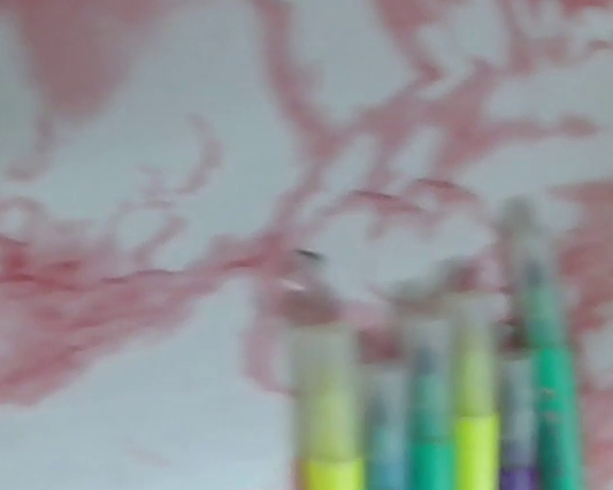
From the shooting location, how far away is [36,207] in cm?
17.3

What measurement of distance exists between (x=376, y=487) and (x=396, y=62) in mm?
117

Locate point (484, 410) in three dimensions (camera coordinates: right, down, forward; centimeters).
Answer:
(5.3, 4.9, 22.2)

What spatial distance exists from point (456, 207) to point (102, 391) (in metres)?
0.11

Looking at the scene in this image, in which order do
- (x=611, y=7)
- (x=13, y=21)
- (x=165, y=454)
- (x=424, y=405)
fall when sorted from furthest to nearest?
(x=611, y=7) → (x=424, y=405) → (x=165, y=454) → (x=13, y=21)

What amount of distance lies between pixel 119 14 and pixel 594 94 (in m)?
0.16

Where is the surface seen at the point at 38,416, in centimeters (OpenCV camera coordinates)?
(-6.3, 4.3, 17.8)

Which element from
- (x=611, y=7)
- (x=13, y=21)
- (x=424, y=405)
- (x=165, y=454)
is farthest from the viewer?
(x=611, y=7)

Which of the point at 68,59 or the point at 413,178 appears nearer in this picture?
the point at 68,59

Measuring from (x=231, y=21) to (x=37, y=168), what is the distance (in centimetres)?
6.1

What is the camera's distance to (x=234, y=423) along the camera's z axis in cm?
20.0

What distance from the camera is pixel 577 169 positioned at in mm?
245

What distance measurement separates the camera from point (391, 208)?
21.4 cm

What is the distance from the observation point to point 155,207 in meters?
0.18

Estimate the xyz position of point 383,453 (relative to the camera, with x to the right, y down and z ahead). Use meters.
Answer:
(0.022, 0.057, 0.209)

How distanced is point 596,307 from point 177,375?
147mm

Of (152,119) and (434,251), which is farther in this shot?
(434,251)

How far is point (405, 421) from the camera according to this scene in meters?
0.21

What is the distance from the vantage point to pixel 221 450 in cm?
20.0

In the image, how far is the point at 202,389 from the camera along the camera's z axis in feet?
0.64

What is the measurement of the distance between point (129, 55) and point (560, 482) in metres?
0.19

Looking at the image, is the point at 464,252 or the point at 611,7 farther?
the point at 611,7

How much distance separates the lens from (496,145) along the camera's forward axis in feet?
0.75
